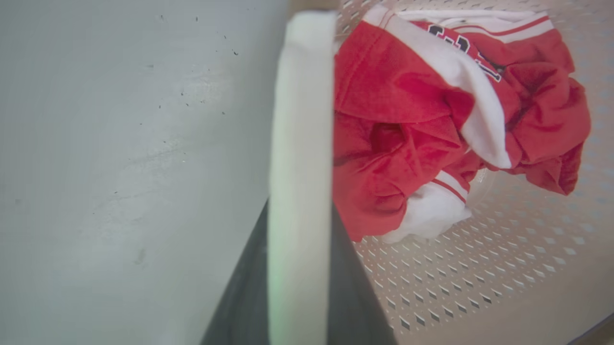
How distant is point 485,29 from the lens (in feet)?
0.597

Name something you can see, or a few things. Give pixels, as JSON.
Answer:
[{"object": "handle", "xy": [301, 110]}]
